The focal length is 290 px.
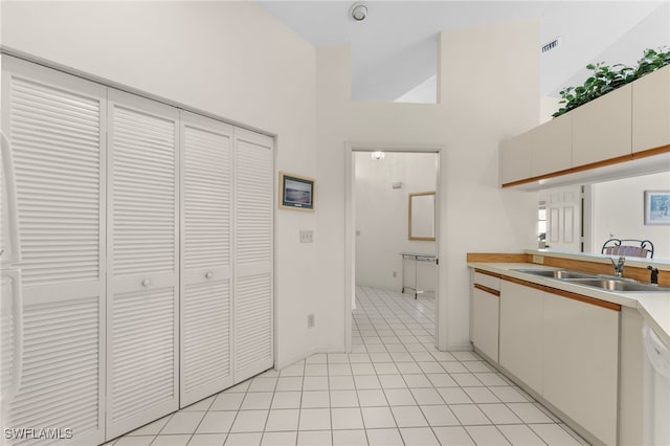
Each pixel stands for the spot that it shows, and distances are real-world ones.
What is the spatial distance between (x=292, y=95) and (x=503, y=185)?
2265 millimetres

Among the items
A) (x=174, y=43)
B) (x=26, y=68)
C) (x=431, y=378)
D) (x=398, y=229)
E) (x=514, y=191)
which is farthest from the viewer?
(x=398, y=229)

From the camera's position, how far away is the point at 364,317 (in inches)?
159

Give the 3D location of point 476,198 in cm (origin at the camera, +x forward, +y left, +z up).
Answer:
(295, -146, 25)

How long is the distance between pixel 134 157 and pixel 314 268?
1.73 m

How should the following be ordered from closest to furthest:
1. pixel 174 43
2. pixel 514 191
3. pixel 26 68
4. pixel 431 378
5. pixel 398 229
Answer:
pixel 26 68 < pixel 174 43 < pixel 431 378 < pixel 514 191 < pixel 398 229

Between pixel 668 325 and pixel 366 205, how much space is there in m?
5.25

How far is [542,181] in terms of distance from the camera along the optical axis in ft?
8.29

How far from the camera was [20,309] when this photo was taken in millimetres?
949

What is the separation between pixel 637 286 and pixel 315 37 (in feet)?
10.4

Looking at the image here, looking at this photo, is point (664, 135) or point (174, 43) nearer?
point (664, 135)

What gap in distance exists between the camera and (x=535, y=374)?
2018mm

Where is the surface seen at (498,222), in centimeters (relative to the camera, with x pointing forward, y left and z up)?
(295, -169, 1)

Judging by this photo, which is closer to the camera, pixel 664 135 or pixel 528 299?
pixel 664 135

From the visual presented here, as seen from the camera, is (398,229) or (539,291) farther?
(398,229)

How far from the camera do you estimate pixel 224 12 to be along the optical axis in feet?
6.84

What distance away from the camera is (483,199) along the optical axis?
2955 millimetres

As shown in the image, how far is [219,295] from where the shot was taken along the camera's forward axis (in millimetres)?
2117

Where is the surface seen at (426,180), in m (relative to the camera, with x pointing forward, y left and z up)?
(5.46, -1.75, 0.81)

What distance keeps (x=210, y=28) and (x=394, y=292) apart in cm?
499

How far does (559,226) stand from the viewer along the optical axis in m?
2.96

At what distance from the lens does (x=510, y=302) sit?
2291 millimetres

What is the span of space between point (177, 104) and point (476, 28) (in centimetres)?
294
